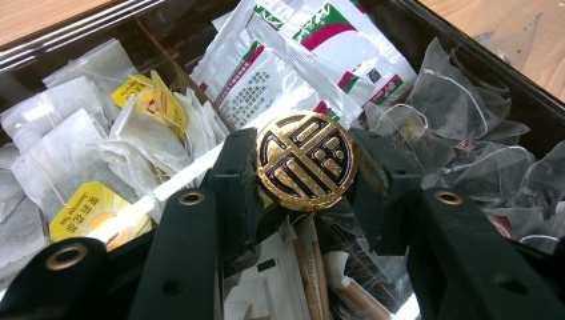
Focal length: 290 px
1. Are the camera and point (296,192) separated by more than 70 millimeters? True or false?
True.
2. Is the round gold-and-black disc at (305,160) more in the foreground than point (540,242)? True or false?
True.
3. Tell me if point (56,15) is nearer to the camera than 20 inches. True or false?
True.
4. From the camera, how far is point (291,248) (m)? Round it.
Its depth is about 0.11 meters.
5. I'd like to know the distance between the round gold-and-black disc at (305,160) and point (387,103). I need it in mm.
It's about 95 millimeters.
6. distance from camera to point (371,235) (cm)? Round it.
Its depth is about 9 centimeters.
